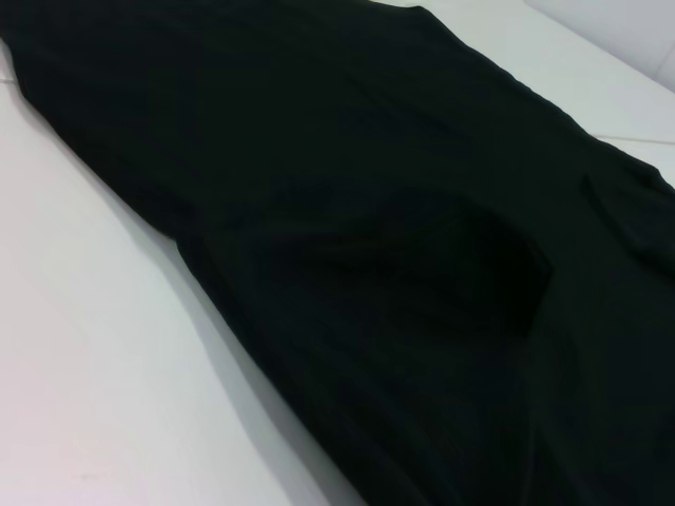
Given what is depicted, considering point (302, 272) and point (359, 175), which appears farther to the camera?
point (359, 175)

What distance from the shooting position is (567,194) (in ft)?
1.622

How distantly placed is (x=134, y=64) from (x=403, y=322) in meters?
0.252

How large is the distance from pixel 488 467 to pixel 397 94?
35.1 centimetres

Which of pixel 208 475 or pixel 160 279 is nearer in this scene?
pixel 208 475

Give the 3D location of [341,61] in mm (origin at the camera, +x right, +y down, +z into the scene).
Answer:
(9, -168, 554)

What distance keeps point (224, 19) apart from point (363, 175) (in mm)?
227

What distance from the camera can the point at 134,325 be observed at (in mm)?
248

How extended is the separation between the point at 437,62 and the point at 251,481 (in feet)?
1.720

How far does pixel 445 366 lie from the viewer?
0.974ft

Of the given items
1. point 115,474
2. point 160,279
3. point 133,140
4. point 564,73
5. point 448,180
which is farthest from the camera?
point 564,73

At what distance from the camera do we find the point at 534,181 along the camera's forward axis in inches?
19.32

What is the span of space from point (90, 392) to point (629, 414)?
0.812ft

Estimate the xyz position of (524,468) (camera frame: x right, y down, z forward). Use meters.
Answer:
(0.078, 0.085, 0.261)

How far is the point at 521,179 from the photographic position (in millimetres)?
487

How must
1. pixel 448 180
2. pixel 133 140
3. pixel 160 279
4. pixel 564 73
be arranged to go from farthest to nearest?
pixel 564 73
pixel 448 180
pixel 133 140
pixel 160 279

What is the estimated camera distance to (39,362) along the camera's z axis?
0.225 metres

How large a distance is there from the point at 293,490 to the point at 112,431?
2.50 inches

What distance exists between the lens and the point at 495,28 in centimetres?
86.9

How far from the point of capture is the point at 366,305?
0.312 meters

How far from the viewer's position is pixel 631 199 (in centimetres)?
52.2

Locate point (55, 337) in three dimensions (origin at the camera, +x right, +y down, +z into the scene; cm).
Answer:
(-9.9, 2.9, 23.3)
